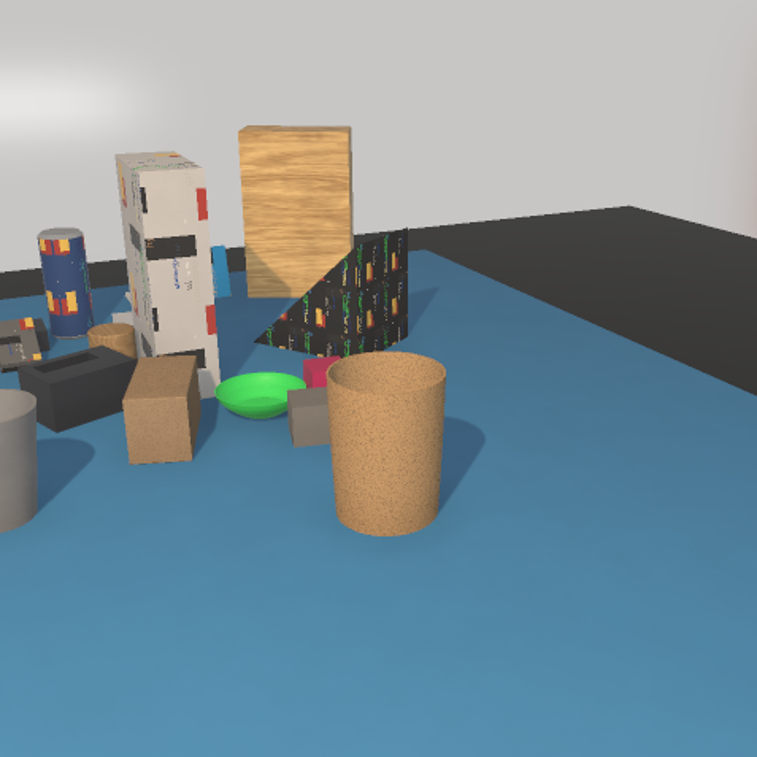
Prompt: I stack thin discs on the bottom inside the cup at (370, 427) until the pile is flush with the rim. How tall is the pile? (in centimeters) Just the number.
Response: 12

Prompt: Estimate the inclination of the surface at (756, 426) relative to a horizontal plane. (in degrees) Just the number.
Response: 0

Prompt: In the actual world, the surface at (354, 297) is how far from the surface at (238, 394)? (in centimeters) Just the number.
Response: 18

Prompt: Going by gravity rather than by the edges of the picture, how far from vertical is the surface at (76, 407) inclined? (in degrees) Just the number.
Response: 0

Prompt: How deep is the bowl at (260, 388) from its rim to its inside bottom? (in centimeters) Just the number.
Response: 2

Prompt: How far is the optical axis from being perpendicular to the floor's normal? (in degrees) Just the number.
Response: 22

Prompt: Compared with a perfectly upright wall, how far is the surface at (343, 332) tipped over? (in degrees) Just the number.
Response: 0

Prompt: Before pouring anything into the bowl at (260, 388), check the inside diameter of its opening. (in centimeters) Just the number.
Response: 9

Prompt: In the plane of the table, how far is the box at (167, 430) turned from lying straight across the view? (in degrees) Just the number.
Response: 84

